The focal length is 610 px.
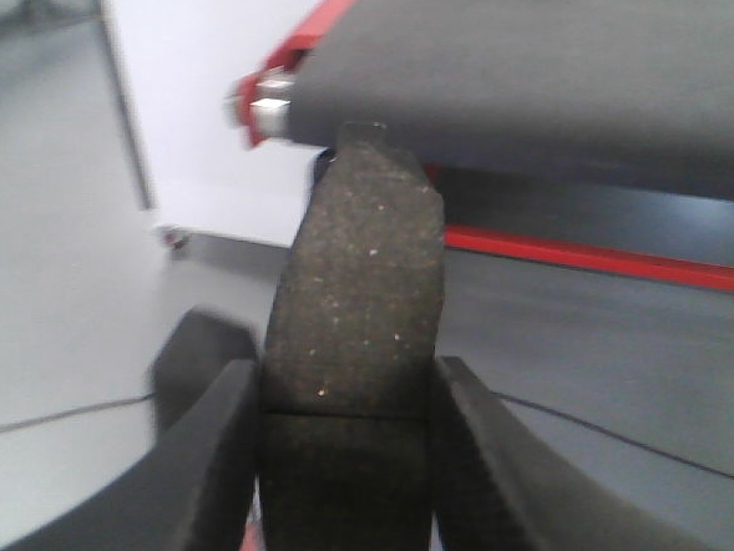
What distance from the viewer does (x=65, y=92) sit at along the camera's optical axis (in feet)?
8.208

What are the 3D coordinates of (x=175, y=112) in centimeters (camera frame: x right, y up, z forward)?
(-44.8, 38.0, 141.2)

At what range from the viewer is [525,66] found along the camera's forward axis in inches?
30.31

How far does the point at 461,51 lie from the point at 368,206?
737 millimetres

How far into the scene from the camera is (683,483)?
1218 millimetres

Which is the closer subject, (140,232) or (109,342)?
(109,342)

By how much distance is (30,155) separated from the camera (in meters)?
2.123

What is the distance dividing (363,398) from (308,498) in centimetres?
2.1

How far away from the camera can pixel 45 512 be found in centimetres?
115.2

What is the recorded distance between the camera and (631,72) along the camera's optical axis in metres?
0.746

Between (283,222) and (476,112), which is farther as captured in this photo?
(283,222)

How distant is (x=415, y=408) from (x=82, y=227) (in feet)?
6.228

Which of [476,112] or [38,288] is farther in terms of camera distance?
[38,288]

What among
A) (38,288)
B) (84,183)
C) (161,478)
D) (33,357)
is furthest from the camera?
(84,183)

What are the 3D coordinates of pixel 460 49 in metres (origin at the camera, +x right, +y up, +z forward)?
(0.124, 0.301, 0.811)

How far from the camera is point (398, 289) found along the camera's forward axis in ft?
0.410

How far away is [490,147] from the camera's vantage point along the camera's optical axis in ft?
2.363

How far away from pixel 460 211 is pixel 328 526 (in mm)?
1772

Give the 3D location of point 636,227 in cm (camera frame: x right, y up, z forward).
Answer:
(76.3, 13.8, 178.0)

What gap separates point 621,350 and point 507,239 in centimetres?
36.3

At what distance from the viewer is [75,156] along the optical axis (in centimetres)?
211.9

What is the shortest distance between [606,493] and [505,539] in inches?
0.56

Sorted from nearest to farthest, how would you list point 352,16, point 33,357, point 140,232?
point 352,16, point 33,357, point 140,232
